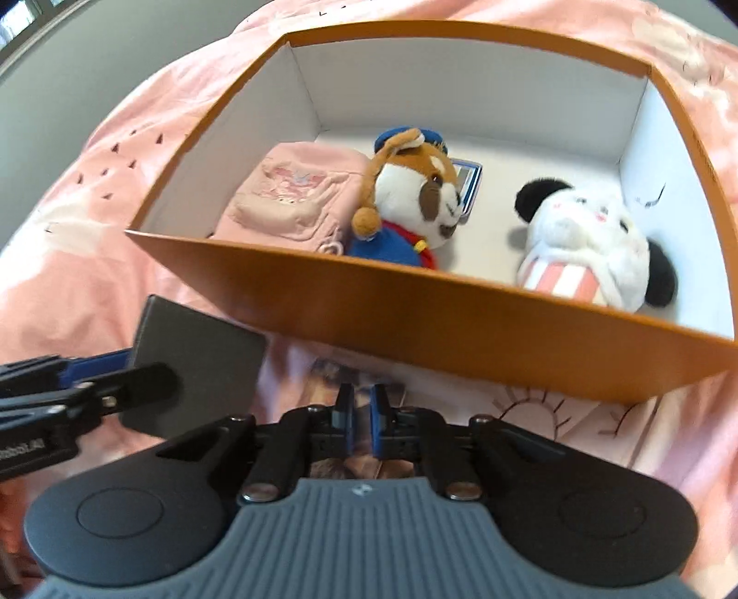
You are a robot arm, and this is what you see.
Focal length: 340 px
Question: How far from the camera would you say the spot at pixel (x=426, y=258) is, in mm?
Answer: 180 mm

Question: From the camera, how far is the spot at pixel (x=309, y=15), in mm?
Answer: 362 mm

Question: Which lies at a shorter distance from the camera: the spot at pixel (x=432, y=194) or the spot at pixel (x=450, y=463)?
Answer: the spot at pixel (x=450, y=463)

